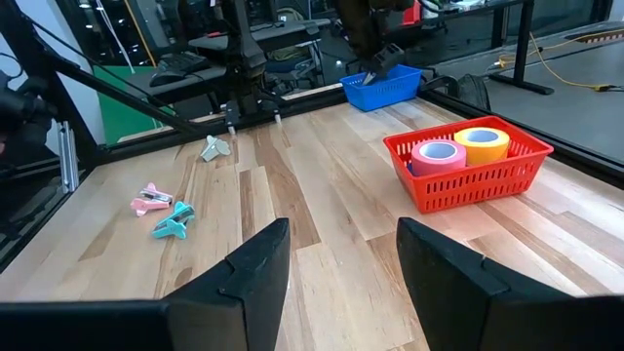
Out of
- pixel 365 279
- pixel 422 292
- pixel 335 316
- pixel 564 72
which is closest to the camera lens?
pixel 422 292

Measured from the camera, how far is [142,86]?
3.539 feet

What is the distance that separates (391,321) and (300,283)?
0.09 meters

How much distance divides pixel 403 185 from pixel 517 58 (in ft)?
11.30

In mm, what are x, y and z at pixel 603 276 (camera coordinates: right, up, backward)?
(230, -80, -253)

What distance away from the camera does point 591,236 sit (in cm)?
28.9

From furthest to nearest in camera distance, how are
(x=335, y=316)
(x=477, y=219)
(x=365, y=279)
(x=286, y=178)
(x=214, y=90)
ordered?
(x=214, y=90) → (x=286, y=178) → (x=477, y=219) → (x=365, y=279) → (x=335, y=316)

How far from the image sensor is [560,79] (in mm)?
2961

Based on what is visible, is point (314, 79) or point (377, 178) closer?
point (377, 178)

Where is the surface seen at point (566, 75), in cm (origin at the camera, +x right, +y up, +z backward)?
(241.2, 97.0, -301.8)

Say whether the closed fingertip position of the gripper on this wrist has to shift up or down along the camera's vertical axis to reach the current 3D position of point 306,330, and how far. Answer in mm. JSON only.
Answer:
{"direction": "down", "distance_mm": 108}

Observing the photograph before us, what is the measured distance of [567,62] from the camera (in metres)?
3.31

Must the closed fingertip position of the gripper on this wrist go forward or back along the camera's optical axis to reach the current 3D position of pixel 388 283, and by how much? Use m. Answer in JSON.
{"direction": "forward", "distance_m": 0.177}

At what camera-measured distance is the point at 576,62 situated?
128.43 inches

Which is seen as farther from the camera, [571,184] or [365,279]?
[571,184]

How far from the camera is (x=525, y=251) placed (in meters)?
0.29

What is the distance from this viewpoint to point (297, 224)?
38.5 cm

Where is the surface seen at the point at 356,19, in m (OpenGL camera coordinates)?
(0.069, 0.270, -0.541)

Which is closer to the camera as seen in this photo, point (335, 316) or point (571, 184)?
point (335, 316)

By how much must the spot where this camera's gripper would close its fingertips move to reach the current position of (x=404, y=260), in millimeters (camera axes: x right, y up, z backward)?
(17, -8, 11)

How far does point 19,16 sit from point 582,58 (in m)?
4.48

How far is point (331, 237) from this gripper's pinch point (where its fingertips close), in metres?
0.25

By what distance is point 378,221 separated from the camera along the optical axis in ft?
1.19

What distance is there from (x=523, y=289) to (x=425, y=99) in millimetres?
674

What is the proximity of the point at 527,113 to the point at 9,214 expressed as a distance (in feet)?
9.90

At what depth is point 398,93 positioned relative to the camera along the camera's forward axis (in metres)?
0.68

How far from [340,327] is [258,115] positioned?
0.56 meters
